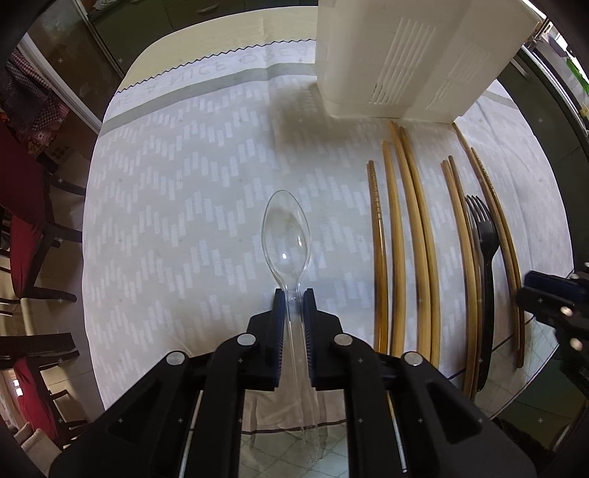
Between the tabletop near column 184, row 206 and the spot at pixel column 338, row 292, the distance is 11.5 cm.
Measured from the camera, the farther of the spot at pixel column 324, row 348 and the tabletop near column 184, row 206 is the tabletop near column 184, row 206.
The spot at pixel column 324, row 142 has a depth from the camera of 15.0 cm.
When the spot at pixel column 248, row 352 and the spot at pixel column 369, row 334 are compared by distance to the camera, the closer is the spot at pixel column 248, row 352.
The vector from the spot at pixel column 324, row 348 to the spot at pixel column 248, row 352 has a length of 2.8 cm.
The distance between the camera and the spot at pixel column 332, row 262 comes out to 13.4 cm.
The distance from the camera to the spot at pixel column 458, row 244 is 13.5 cm.
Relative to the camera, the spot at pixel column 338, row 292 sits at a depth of 13.0 cm.
